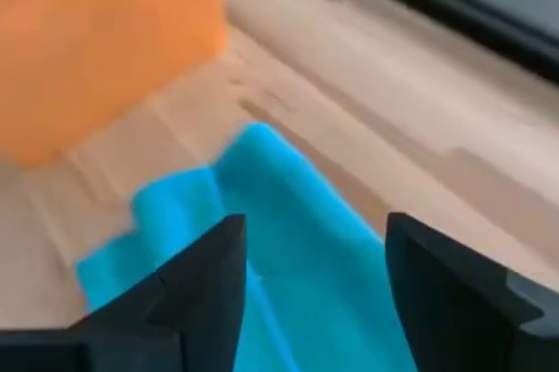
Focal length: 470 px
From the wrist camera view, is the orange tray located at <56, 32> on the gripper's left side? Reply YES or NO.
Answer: YES.
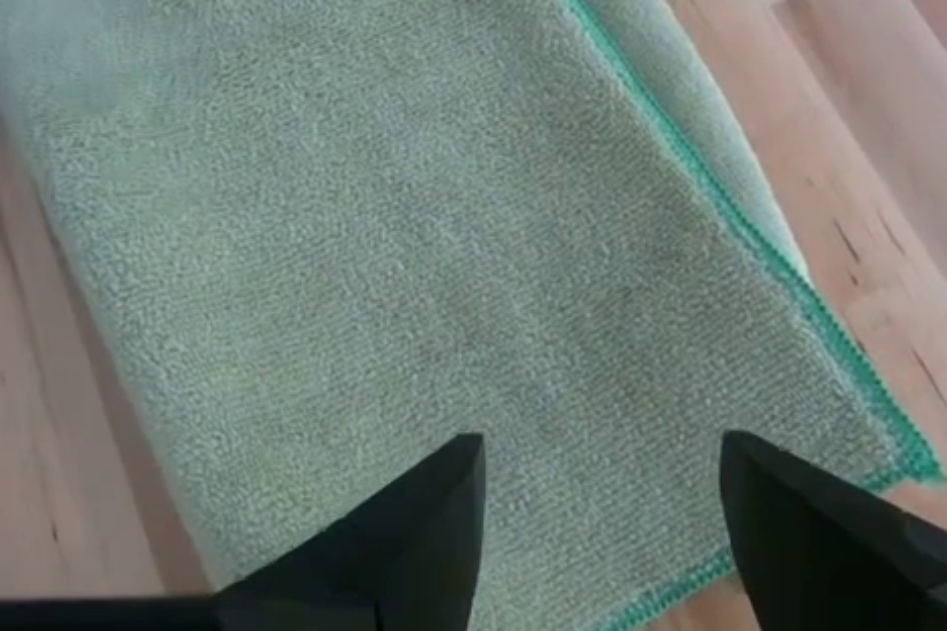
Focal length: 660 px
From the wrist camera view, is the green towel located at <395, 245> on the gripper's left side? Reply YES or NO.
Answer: YES.
